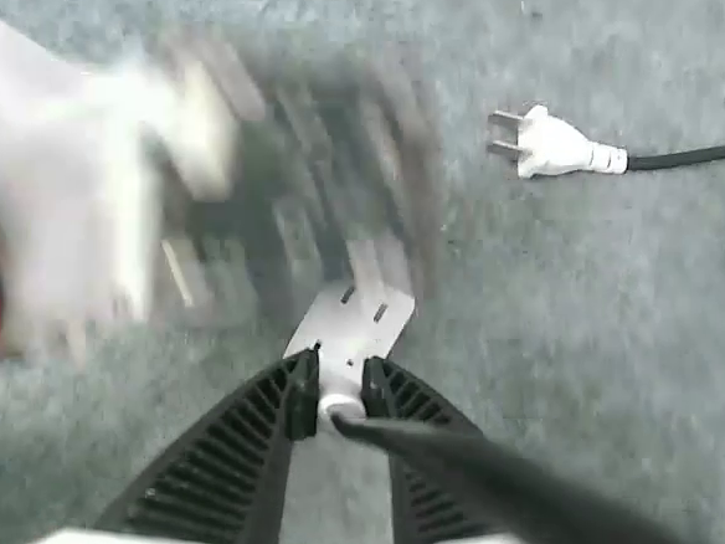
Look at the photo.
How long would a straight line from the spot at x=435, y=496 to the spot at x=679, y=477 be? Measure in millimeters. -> It's about 148 millimetres.
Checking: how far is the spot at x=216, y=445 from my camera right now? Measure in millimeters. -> The depth is 95 millimetres.
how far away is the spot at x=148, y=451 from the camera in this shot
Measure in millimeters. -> It's 196 millimetres away.
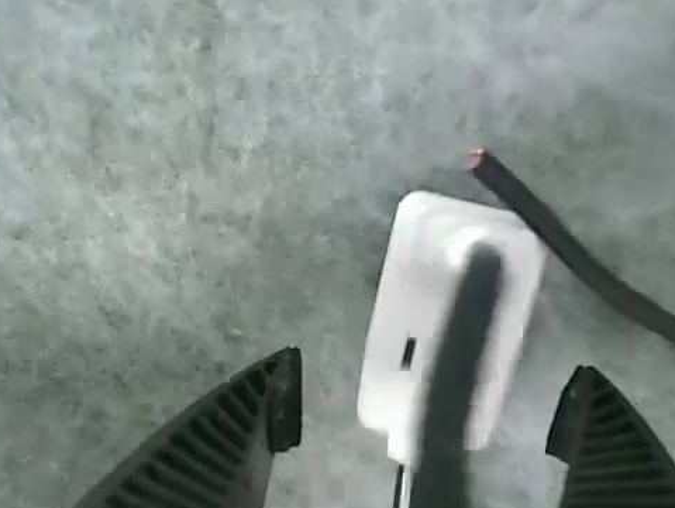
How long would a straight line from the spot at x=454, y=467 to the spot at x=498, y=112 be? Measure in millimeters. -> It's about 82 millimetres.
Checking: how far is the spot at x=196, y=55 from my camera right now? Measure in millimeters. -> The depth is 149 millimetres.
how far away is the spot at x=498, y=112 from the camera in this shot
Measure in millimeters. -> It's 137 millimetres away.
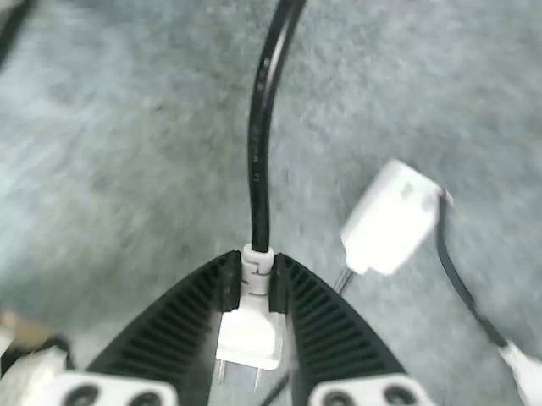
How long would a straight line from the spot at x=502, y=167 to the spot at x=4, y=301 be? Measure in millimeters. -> It's about 278 millimetres.
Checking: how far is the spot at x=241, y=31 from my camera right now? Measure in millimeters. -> The depth is 166 millimetres.
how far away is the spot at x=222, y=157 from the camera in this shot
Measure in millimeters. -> It's 188 millimetres away.
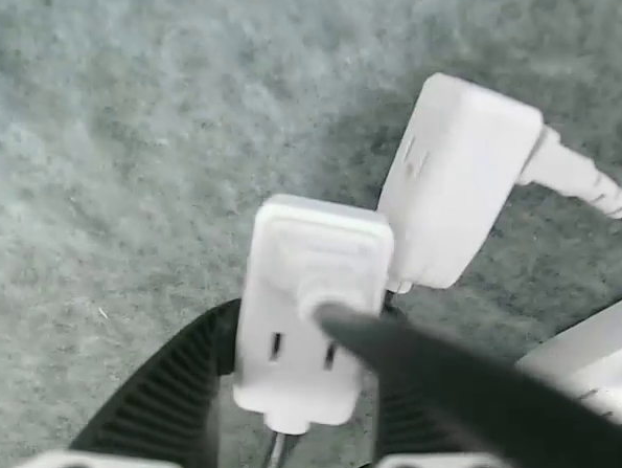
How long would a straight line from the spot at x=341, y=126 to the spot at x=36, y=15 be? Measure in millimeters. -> It's about 84 millimetres.
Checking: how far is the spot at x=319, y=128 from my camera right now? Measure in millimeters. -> The depth is 132 millimetres.
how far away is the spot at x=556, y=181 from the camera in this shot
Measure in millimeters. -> It's 114 millimetres away.
